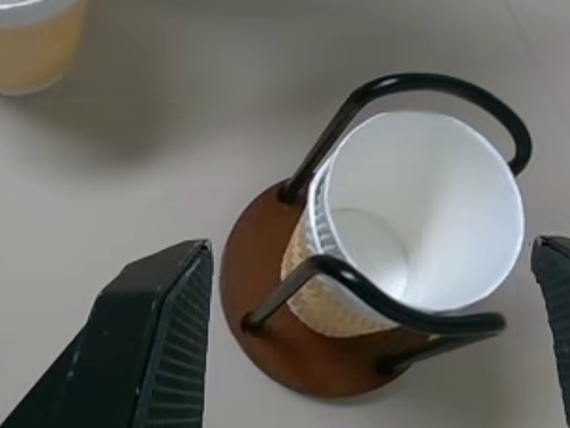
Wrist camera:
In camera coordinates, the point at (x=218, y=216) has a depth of 34.7 cm.
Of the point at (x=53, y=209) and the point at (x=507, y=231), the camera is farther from the point at (x=53, y=209).
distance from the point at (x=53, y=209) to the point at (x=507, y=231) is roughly 19.4 cm
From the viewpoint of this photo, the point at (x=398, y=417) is 33.5 cm away.
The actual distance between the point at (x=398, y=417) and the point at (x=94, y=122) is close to 19.4 cm.
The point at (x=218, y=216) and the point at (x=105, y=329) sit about 27.2 cm from each other.
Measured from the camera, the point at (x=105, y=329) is 7.5 cm away.
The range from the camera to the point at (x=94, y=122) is 34.7 cm.
